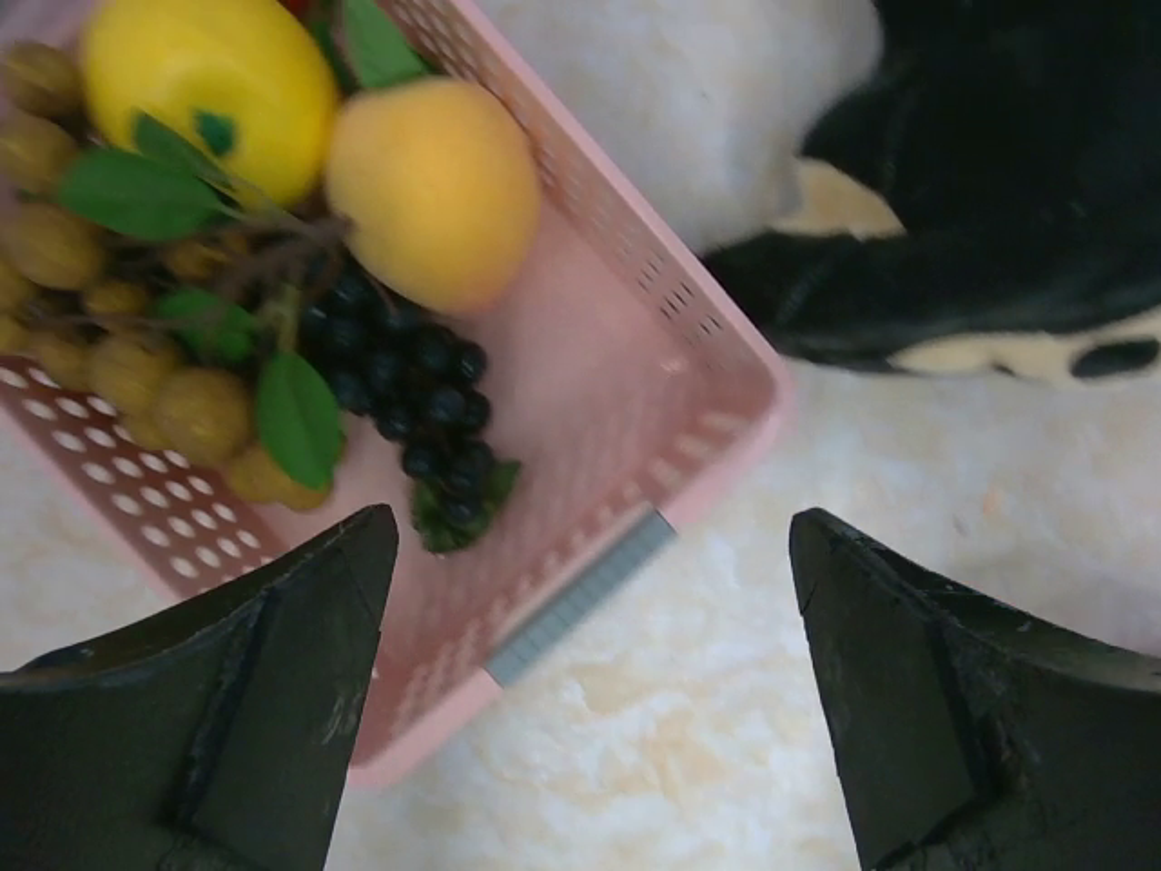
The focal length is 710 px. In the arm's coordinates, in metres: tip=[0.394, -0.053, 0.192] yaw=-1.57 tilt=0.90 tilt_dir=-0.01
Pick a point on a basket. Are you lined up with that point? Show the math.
Basket: at (635, 389)
Going straight down, the gripper lands at: (594, 491)
Offset right in the picture ≈ 0.019 m
Offset up in the picture ≈ 0.046 m
Picture right, in the arm's axes = (cos(yaw), sin(yaw)) = (cos(-1.57), sin(-1.57)) = (0.001, -1.000)
Picture up, in the arm's axes = (-sin(yaw), cos(yaw)) = (1.000, 0.001)
Move = offset right × picture right + offset up × picture up = 0.019 × (0.001, -1.000) + 0.046 × (1.000, 0.001) = (0.046, -0.019) m
Target = tip + move = (0.394, -0.053) + (0.046, -0.019) = (0.440, -0.072) m
Distance to move = √(0.046² + (-0.019)²) = 0.050 m
Lined up (within 0.02 m)? 0.050 ≥ 0.02, so no
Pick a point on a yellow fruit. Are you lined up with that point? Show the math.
Yellow fruit: at (432, 180)
Going straight down, the gripper lands at: (594, 491)
Offset right in the picture ≈ -0.053 m
Offset up in the picture ≈ 0.107 m
Picture right, in the arm's axes = (cos(yaw), sin(yaw)) = (cos(-1.57), sin(-1.57)) = (0.001, -1.000)
Picture up, in the arm's axes = (-sin(yaw), cos(yaw)) = (1.000, 0.001)
Move = offset right × picture right + offset up × picture up = -0.053 × (0.001, -1.000) + 0.107 × (1.000, 0.001) = (0.107, 0.053) m
Target = tip + move = (0.394, -0.053) + (0.107, 0.053) = (0.501, 0.000) m
Distance to move = √(0.107² + 0.053²) = 0.119 m
Lined up (within 0.02 m)? 0.119 ≥ 0.02, so no
